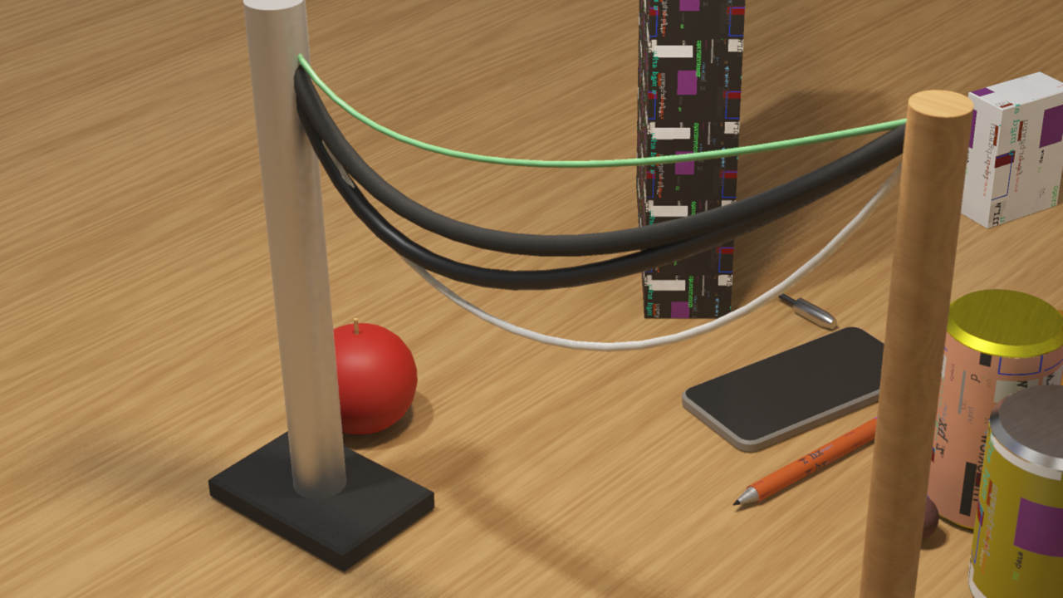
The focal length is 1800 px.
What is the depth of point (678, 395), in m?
1.117
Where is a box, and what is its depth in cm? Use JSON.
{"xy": [1014, 149], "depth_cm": 127.0}
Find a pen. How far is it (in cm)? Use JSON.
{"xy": [808, 463], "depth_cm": 103.8}
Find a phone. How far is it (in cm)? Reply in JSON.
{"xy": [791, 389], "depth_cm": 110.6}
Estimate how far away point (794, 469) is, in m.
1.032
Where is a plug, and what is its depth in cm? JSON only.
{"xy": [810, 311], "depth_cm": 118.4}
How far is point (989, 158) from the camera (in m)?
1.271
